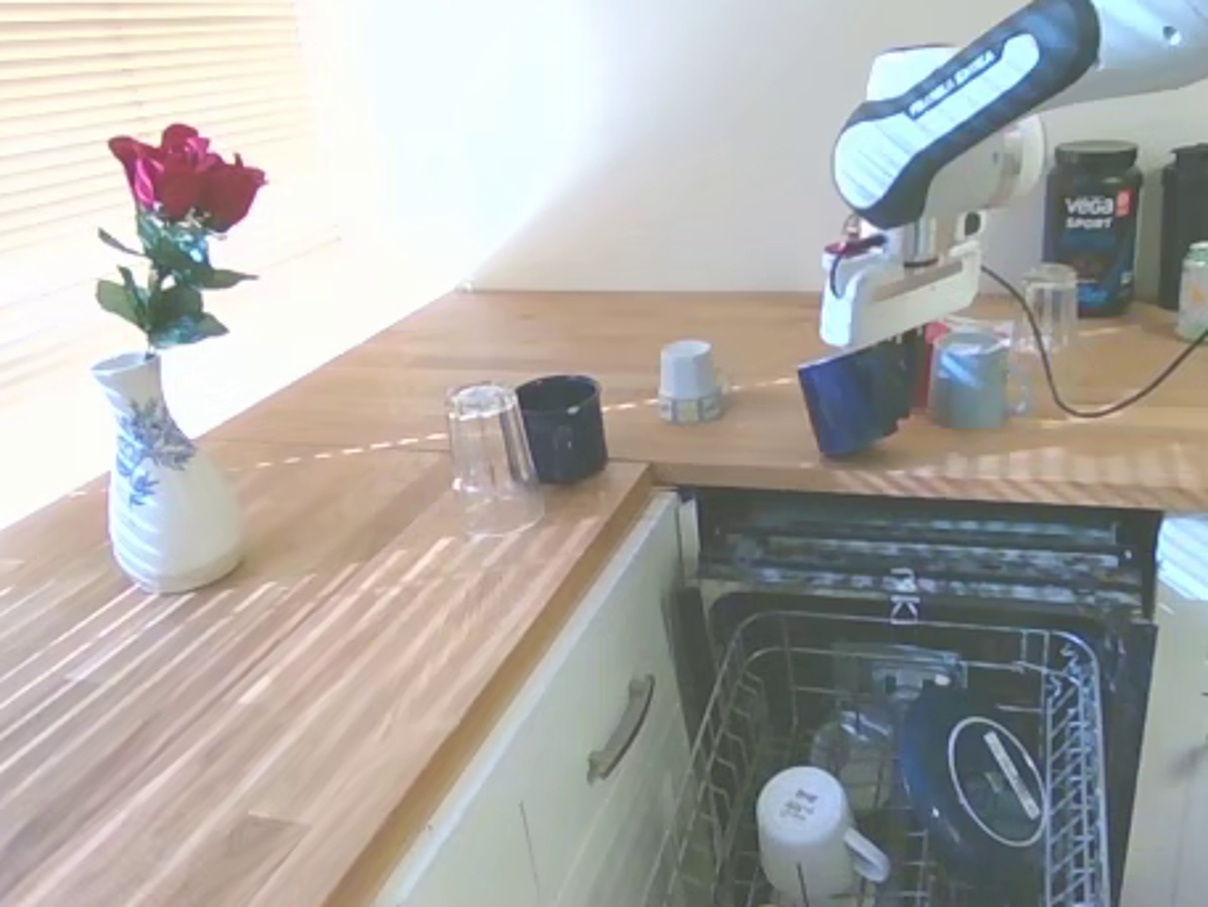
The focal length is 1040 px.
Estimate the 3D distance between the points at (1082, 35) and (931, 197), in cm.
17.9
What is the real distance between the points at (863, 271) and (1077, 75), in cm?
29.1
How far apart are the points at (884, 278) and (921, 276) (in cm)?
5.8
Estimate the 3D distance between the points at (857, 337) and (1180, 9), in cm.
39.3
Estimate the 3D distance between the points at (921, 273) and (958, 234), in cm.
5.0
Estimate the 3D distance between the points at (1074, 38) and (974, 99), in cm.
8.1
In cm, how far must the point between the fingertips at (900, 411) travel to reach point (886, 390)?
3.1
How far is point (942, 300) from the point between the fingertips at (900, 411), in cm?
11.9
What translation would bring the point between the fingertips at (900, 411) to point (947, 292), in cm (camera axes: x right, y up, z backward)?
3.9, 11.5, 3.8
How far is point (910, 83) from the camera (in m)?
0.878
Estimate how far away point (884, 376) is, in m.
1.028
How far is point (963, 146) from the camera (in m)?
0.733
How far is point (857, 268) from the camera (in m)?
0.923
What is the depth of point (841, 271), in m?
0.922
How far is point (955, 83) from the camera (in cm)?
71.9
